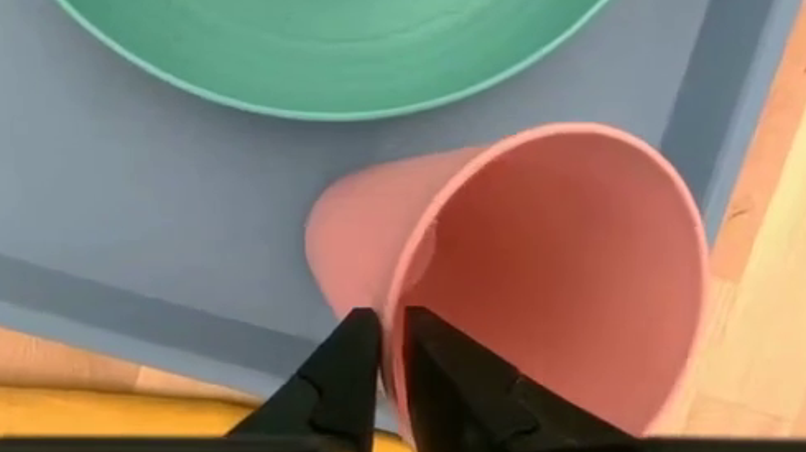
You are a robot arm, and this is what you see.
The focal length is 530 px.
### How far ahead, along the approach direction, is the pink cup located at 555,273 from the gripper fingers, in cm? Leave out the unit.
4.3

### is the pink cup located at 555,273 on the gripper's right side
Yes

